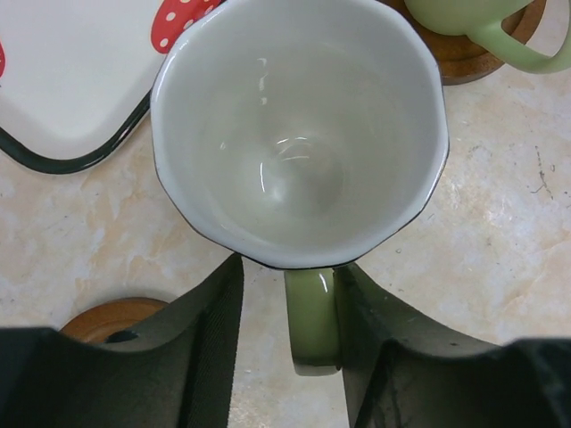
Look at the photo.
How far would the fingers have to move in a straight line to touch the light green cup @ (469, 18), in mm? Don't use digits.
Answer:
One hundred fifty-four millimetres
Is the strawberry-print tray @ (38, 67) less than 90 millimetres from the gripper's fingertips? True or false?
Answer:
False
